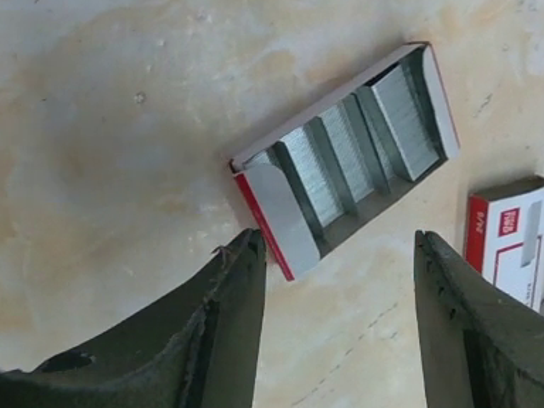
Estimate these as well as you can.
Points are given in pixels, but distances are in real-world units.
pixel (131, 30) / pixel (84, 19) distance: 1 centimetre
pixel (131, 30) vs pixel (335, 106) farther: pixel (335, 106)
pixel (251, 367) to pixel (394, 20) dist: 11 centimetres
